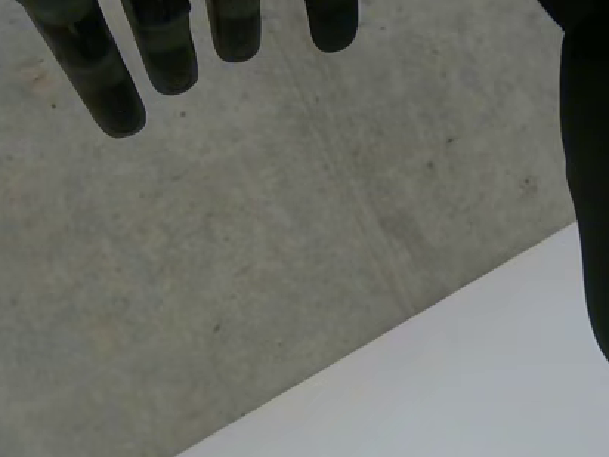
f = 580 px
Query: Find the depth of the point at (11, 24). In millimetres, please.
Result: approx. 591 millimetres
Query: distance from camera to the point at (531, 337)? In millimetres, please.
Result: approx. 472 millimetres
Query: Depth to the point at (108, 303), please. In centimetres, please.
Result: approx. 60.9 centimetres
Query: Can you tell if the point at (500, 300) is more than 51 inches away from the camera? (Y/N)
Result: N
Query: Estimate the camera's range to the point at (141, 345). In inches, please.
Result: approx. 24.2 inches
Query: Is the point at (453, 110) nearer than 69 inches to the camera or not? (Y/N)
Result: Y
